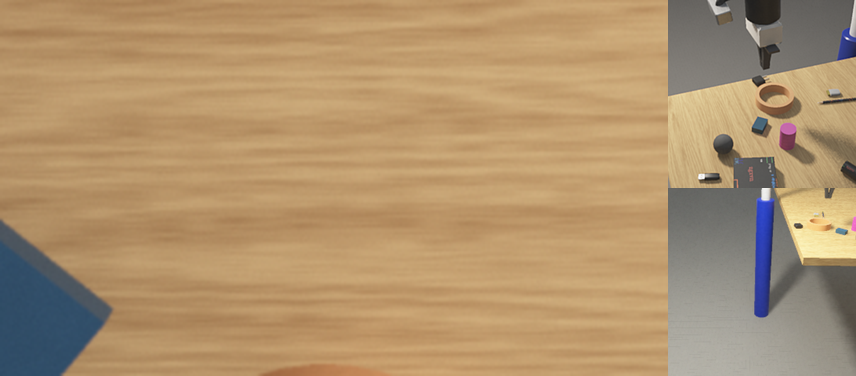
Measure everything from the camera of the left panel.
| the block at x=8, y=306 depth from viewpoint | 24.9 cm. |
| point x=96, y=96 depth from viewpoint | 25.8 cm. |
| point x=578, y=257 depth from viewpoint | 27.0 cm. |
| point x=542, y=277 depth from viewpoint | 27.0 cm. |
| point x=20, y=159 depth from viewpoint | 25.9 cm. |
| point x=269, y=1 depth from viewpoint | 25.8 cm. |
